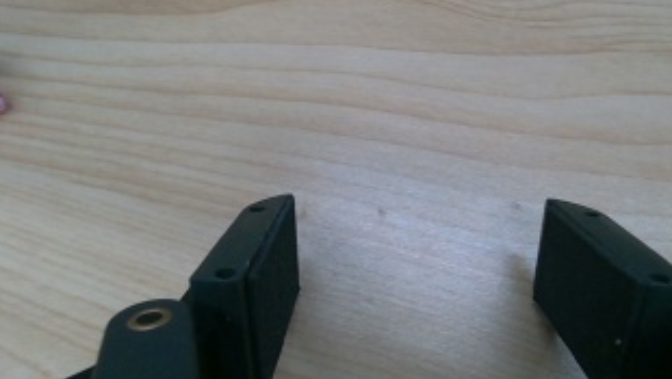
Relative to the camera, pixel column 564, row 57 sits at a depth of 5.3 inches.
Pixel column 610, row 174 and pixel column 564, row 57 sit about 1.6 inches from each other.
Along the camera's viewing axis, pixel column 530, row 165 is 4.7 inches out.
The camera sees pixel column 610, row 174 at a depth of 4.6 inches.
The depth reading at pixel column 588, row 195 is 4.5 inches.
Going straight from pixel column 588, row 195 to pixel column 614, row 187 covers 0.3 inches.
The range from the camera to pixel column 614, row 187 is 4.5 inches.
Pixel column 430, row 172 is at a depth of 4.7 inches.
